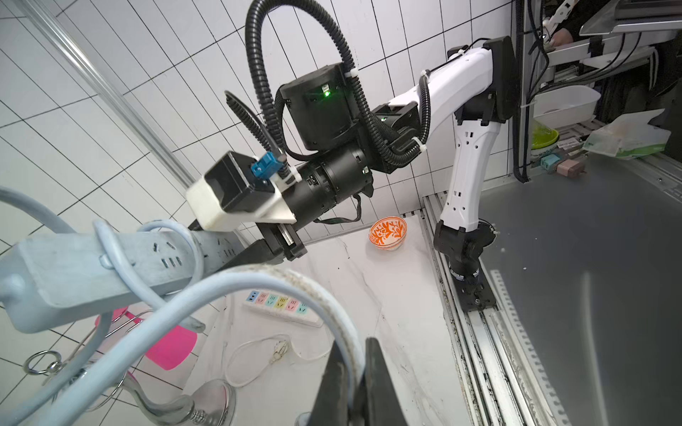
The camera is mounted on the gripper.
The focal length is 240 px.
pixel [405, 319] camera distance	54.3 centimeters
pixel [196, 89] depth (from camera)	61.3 centimeters
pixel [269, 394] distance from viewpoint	53.1 centimeters
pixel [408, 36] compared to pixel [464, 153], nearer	pixel [464, 153]
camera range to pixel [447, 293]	55.2 centimeters
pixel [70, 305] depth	12.6 centimeters
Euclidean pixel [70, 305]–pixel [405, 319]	52.7 centimeters
